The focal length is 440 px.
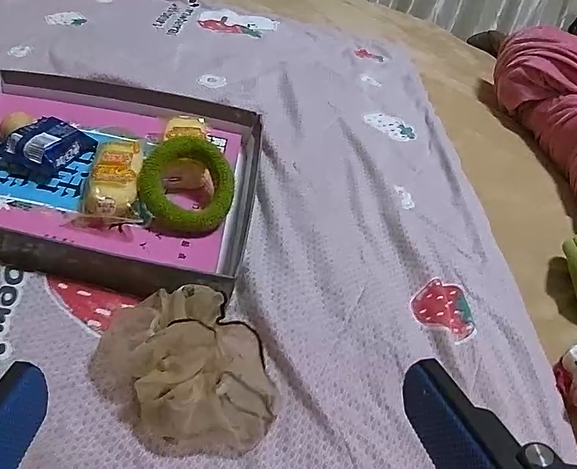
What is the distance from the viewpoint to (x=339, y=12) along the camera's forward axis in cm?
109.3

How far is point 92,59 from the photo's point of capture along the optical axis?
1.574 feet

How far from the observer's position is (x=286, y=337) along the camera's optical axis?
276mm

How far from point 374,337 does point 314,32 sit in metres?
0.695

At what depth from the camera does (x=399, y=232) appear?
390 mm

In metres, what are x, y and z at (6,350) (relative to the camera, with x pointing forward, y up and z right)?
(0.209, -0.069, -0.164)

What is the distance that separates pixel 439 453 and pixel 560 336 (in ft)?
1.218

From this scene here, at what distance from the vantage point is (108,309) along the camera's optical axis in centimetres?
26.0

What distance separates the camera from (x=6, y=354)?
0.207 m

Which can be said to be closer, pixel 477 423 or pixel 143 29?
pixel 477 423

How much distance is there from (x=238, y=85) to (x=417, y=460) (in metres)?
0.451

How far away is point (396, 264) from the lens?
361 millimetres

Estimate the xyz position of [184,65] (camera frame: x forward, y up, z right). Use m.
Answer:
(0.525, 0.223, -0.131)

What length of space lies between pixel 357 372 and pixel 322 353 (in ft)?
0.087

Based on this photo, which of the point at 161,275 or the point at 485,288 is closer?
the point at 161,275

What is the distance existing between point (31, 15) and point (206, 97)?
40.0cm

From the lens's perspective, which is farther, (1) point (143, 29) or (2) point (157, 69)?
(1) point (143, 29)

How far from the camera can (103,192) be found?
0.298 metres

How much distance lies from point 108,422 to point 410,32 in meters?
1.285

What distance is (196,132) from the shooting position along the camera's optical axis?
1.249 feet

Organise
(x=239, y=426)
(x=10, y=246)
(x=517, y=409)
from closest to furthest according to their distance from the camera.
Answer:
1. (x=239, y=426)
2. (x=10, y=246)
3. (x=517, y=409)

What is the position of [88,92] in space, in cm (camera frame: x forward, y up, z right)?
(41.1, 15.4, -21.0)

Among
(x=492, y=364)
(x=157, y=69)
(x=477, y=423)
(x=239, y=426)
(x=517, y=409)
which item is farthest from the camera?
(x=157, y=69)
